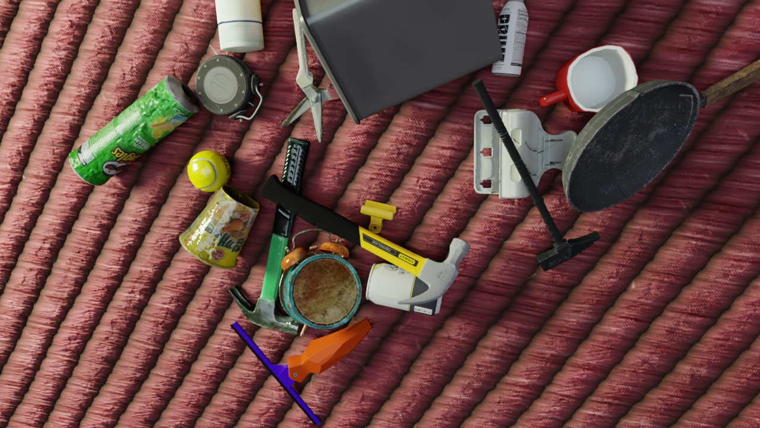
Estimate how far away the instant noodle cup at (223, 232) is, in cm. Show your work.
Edges: (237, 189), (201, 261)
True size across the line of sight: about 12.9 cm
Apparent size = sqrt((237 - 201)^2 + (261 - 189)^2) = 80 px
Focal length: about 540 px
Depth = focal length * true size / apparent size = 540 * 12.9 / 80 = 87.1 cm
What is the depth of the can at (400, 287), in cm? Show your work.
Edges: (367, 280), (441, 299)
True size across the line of sight: about 11.9 cm
Apparent size = sqrt((441 - 367)^2 + (299 - 280)^2) = 76 px
Depth = focal length * true size / apparent size = 540 * 11.9 / 76 = 84.6 cm
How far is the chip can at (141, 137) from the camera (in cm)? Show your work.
Edges: (77, 174), (189, 87)
True size across the line of sight: about 22.7 cm
Apparent size = sqrt((189 - 77)^2 + (174 - 87)^2) = 142 px
Depth = focal length * true size / apparent size = 540 * 22.7 / 142 = 86.3 cm
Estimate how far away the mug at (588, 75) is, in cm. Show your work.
Edges: (541, 106), (625, 50)
True size across the line of sight: about 13.5 cm
Apparent size = sqrt((625 - 541)^2 + (106 - 50)^2) = 101 px
Depth = focal length * true size / apparent size = 540 * 13.5 / 101 = 72.2 cm
